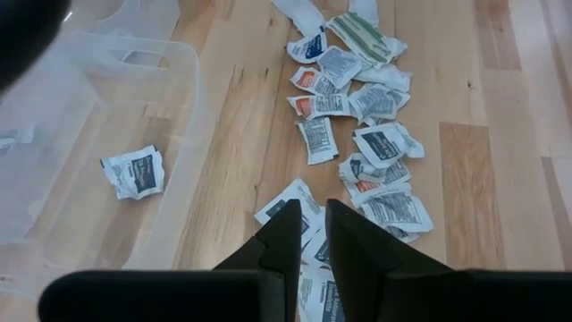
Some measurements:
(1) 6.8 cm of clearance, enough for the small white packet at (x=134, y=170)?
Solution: yes
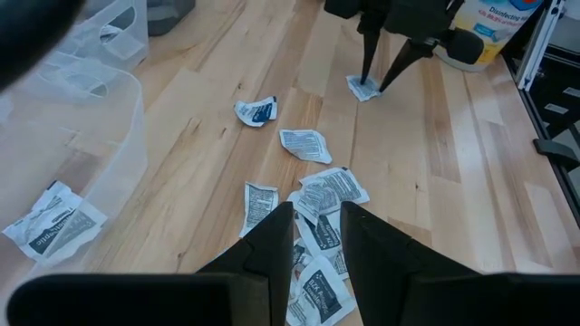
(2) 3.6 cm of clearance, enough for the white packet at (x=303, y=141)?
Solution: no
